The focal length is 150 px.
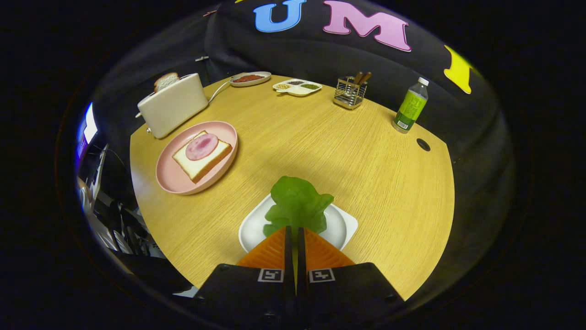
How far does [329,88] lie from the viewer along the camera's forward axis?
510mm

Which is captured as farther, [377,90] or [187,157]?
[377,90]

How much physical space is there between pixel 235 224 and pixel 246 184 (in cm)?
8.3

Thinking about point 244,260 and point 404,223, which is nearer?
point 244,260

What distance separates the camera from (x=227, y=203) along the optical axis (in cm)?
22.8

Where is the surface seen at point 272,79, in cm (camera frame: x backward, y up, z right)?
(-56.3, 47.9, -11.3)

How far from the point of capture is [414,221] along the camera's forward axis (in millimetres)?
205

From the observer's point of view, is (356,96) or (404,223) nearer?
(404,223)

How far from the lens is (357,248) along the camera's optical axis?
0.18 metres

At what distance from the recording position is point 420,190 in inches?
9.69

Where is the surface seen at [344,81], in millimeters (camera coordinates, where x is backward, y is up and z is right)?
(-346, 295, 135)

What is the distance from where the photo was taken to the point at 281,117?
0.37 metres

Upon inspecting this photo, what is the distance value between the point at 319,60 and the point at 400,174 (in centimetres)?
60.6

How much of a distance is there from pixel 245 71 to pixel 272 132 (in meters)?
0.78

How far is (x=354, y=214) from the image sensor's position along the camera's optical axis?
221 mm

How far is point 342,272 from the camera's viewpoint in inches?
2.57

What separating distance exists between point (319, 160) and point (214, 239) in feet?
0.82

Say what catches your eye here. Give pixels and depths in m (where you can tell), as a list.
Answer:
- oval dish [249, 79]: 0.529 m
- leafy greens [298, 204]
- round pink plate [172, 176]: 0.235 m
- divided white dish [298, 87]: 0.462 m
- wire holder [350, 94]
- white tray [341, 229]: 0.196 m
